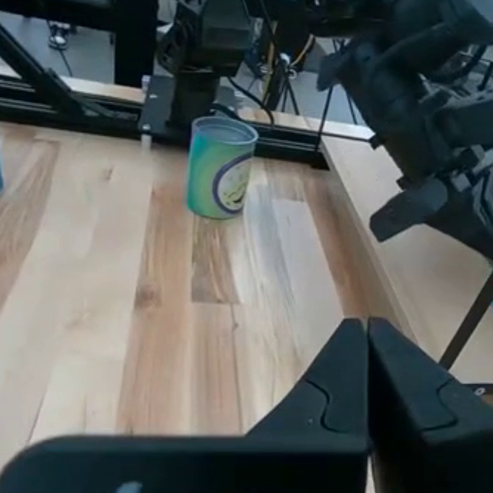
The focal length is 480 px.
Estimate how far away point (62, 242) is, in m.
0.411
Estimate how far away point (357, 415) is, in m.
0.062
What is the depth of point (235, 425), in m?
0.311
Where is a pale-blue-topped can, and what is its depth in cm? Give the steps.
Pixel: (225, 138)
Endpoints: (215, 218), (226, 118)
Apparent size = √((226 − 215)² + (218 − 118)²) = 101 px
True size ≈ 10.3 cm
Depth = focal length × true size ÷ apparent size = 480 × 10.3 ÷ 101 = 49.0 cm
